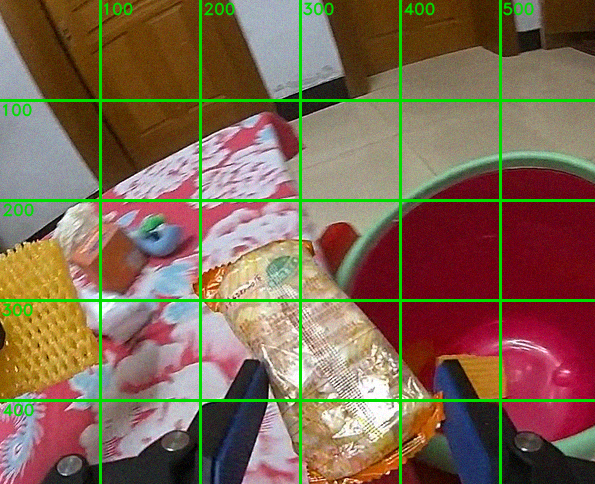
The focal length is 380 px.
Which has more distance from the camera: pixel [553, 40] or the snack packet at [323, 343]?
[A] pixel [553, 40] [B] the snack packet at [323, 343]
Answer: A
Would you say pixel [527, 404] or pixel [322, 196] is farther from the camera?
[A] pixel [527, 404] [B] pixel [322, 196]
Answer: B
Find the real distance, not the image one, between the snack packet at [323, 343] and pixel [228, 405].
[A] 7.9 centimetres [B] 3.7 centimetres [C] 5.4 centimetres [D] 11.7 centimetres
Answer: B
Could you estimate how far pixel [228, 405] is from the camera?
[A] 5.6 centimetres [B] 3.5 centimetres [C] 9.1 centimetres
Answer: C
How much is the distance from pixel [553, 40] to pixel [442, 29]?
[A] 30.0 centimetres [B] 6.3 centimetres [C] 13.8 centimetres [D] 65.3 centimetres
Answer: D
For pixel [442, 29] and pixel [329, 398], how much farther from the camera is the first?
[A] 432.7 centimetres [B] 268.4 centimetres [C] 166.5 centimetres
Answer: C
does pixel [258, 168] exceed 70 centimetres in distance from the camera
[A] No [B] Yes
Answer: A
